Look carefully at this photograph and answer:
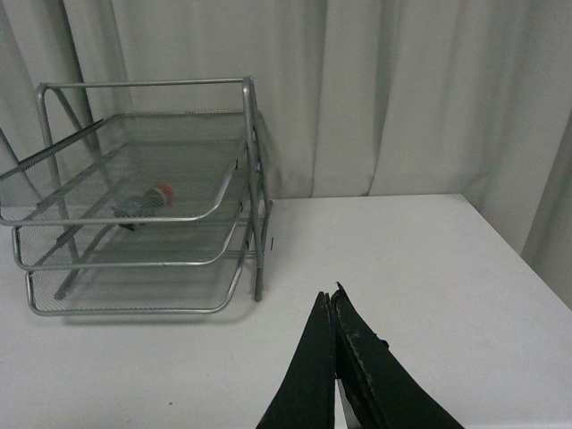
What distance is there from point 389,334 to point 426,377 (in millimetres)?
63

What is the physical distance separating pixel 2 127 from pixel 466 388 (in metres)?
0.807

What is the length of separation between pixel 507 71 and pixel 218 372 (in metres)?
0.617

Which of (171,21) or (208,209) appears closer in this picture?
(208,209)

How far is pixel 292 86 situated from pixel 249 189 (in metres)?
0.212

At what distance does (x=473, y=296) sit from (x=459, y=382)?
0.143 meters

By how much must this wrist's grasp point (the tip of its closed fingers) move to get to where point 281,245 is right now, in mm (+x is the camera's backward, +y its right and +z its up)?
(-474, -15, -20)

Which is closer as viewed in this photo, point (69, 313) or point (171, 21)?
point (69, 313)

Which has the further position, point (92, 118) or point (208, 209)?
point (92, 118)

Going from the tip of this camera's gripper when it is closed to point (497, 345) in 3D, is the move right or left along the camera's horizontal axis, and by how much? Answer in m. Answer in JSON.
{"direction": "right", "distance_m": 0.233}

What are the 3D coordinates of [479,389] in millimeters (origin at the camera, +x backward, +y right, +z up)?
(-357, 196, -173)

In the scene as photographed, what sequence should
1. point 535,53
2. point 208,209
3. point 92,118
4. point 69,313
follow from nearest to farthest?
1. point 208,209
2. point 69,313
3. point 535,53
4. point 92,118

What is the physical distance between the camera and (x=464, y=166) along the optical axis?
66.6 cm

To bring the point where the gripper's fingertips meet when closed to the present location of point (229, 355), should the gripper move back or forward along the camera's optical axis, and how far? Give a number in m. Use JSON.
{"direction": "forward", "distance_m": 0.299}

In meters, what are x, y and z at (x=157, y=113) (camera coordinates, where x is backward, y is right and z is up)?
(-0.618, -0.224, 0.185)

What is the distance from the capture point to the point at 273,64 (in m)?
0.573

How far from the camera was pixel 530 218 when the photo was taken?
0.625 m

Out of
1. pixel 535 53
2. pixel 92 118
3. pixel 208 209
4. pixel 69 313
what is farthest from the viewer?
pixel 92 118

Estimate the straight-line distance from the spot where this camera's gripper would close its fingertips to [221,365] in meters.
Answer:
0.329

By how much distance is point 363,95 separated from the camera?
0.595 meters

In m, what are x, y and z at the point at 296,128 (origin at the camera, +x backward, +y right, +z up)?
(-0.632, 0.018, 0.161)

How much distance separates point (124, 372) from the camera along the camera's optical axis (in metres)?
0.385

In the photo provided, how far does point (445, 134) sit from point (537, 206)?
0.203m

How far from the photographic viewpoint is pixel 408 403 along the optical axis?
2.40 inches

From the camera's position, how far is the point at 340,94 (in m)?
0.594

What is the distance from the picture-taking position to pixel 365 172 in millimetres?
678

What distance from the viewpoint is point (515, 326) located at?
16.69 inches
